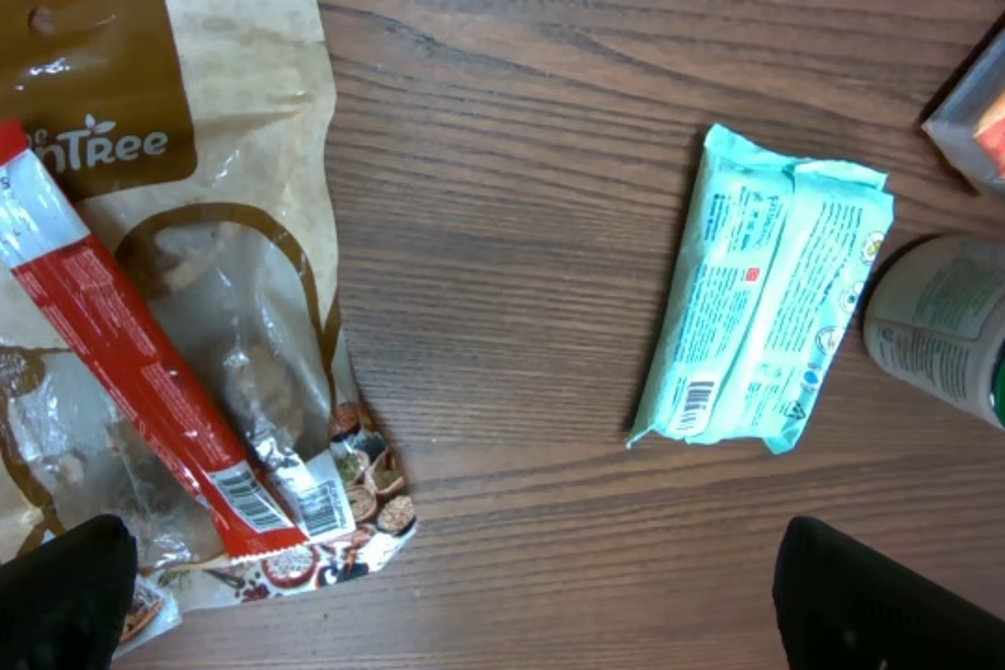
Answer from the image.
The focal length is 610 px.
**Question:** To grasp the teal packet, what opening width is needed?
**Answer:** 0.071 meters

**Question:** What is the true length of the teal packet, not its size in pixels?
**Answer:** 0.116 meters

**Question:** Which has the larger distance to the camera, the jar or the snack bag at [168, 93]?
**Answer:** the jar

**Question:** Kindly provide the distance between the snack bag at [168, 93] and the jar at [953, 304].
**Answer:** 0.288 meters

